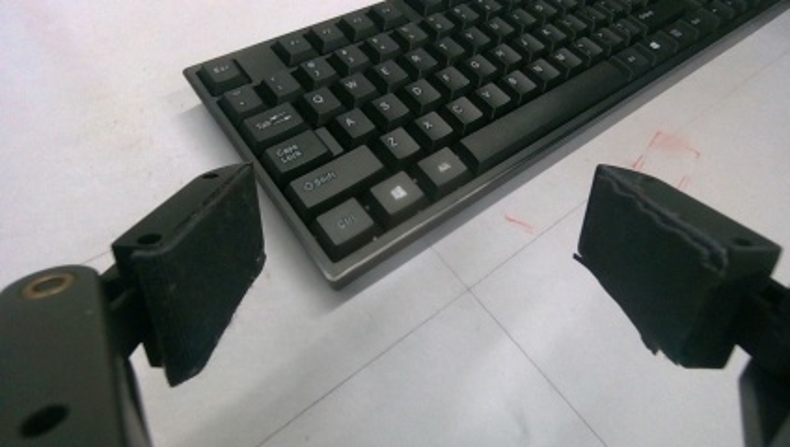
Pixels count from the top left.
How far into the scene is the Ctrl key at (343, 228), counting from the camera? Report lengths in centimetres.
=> Roughly 14.7 cm from the viewpoint.
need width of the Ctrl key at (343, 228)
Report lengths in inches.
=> Maybe 0.8 in.
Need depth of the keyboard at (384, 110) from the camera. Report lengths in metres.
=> 0.178 m from the camera.
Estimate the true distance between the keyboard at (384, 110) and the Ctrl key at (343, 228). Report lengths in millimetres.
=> Just about 62 mm.
